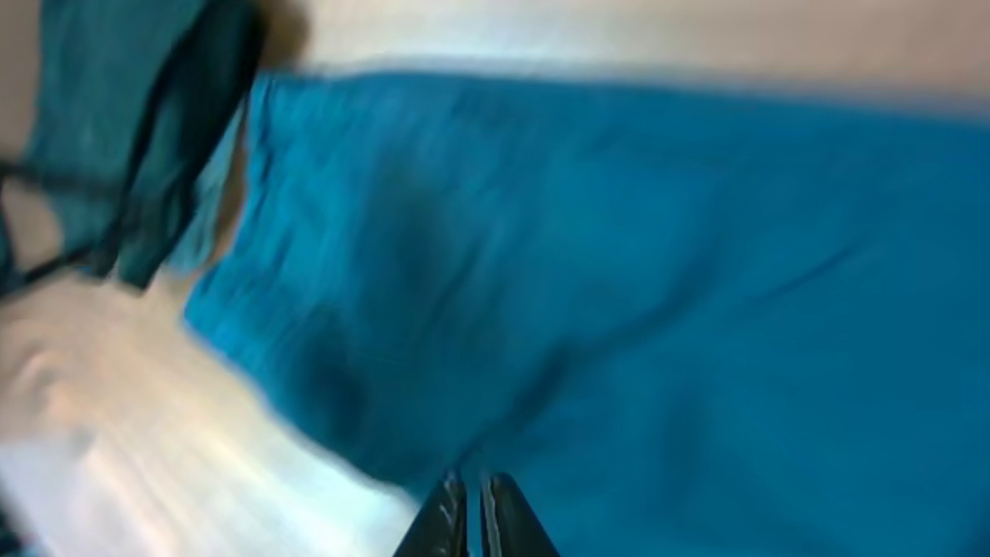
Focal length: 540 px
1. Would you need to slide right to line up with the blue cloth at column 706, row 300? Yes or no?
Yes
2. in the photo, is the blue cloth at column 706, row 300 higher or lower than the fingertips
Higher
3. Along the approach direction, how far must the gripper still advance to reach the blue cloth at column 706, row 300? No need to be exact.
13 centimeters
